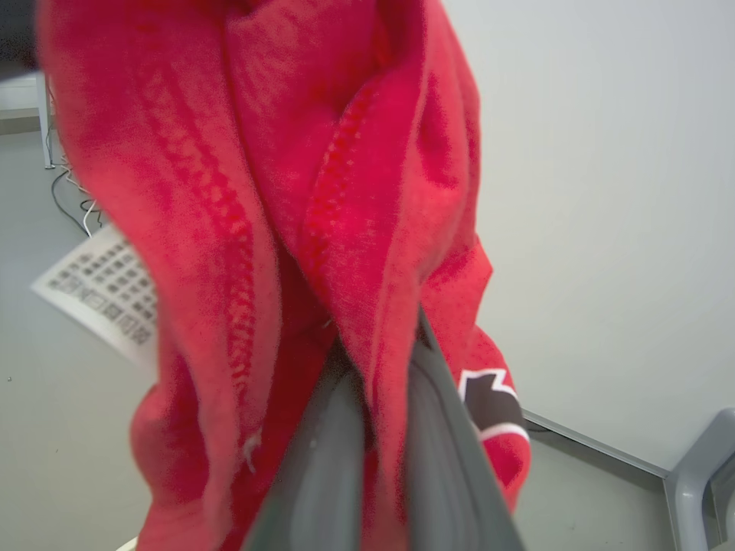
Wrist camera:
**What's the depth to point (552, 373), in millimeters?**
609 mm.

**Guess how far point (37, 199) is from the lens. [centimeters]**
137.4 cm.

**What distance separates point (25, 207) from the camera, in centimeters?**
131.1 cm.

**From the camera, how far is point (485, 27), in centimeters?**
46.6 cm.

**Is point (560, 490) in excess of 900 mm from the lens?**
No.

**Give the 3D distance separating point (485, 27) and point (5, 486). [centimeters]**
93.9 cm.

